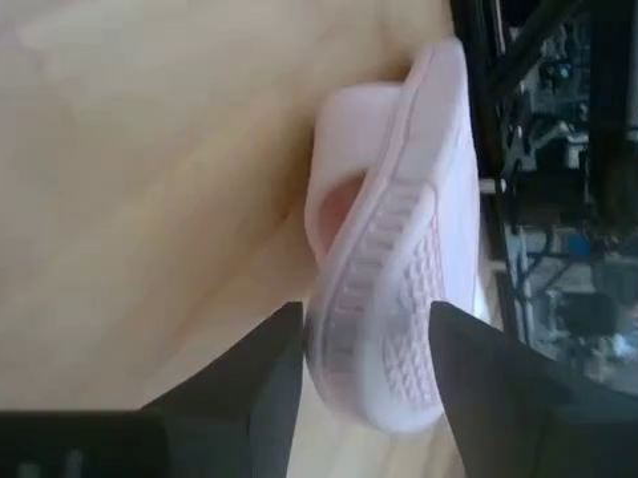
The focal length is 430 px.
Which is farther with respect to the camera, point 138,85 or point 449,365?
point 138,85

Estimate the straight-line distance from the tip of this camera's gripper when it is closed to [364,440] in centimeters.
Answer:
15.9

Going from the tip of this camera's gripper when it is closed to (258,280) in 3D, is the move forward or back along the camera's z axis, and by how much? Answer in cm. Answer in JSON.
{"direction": "forward", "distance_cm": 5.4}

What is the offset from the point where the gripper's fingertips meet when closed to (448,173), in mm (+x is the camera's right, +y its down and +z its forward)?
(22, -38, 10)

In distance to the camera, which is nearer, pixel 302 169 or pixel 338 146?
pixel 338 146

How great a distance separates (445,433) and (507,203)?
22.8 cm

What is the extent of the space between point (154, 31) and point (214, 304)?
0.085 metres

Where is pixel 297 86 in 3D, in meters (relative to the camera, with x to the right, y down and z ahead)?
(-0.009, -0.063, 0.180)

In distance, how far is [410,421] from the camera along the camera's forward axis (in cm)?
11.9

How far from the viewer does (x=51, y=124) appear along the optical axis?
4.04 inches

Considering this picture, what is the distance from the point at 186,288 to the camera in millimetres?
136

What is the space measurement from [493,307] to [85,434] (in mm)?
517

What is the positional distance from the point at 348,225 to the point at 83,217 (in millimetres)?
67

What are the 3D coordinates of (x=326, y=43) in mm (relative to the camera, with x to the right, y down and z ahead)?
(3, -90, 197)

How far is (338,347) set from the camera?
0.334 ft

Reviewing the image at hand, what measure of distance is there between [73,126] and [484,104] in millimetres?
364

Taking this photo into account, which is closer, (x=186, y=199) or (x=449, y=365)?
(x=449, y=365)

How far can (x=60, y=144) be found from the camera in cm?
10.5

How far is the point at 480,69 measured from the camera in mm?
369

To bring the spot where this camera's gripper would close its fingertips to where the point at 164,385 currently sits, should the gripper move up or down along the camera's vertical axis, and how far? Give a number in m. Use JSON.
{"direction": "down", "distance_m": 0.025}

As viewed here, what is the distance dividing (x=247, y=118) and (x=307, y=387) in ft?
0.380

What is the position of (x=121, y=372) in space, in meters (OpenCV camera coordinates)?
(-0.054, 0.036, 0.118)

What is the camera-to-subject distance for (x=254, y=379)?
0.066 meters

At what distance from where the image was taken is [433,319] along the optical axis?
0.101 m

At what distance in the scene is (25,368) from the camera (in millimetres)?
99

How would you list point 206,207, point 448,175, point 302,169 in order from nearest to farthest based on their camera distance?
1. point 448,175
2. point 206,207
3. point 302,169

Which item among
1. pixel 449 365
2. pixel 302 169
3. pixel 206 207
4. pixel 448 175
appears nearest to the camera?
pixel 449 365
